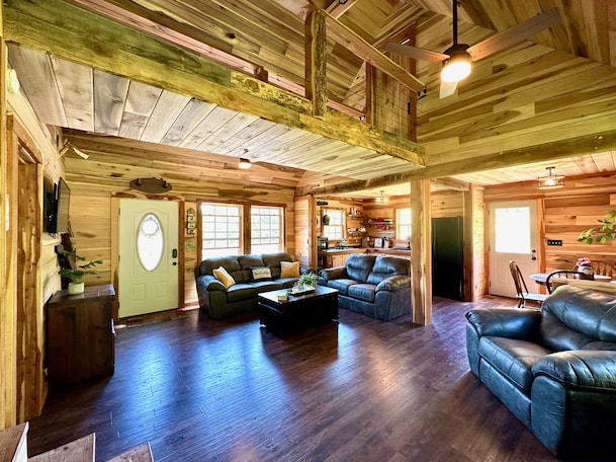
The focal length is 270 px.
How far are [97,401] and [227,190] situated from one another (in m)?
4.21

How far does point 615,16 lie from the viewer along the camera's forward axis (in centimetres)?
200

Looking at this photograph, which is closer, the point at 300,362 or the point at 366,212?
the point at 300,362

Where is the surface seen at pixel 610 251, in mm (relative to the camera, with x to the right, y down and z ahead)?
(5267, 352, 4640)

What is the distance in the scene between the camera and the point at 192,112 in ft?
6.99

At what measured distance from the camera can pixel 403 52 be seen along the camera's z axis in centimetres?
242

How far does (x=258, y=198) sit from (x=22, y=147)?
4.59 metres

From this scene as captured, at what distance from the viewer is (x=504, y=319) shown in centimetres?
271

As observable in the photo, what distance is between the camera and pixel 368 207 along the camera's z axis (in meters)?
8.51

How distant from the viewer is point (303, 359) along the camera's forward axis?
313 centimetres

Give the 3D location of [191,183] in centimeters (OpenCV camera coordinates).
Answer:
(-234, -96, 534)

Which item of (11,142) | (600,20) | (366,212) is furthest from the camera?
(366,212)

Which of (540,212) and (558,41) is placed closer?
(558,41)

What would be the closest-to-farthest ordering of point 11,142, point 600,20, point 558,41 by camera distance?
point 11,142
point 600,20
point 558,41

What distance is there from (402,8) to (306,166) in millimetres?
2636

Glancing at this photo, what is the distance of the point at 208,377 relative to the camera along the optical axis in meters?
2.76

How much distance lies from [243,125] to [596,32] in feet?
10.4

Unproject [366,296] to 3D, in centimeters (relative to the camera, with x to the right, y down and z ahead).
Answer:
(103, 113, 468)

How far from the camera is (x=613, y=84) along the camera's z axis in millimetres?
2562

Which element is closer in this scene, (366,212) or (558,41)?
(558,41)

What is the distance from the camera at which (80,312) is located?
8.81ft

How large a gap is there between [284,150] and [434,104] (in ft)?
8.12

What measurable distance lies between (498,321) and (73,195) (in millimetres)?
6013
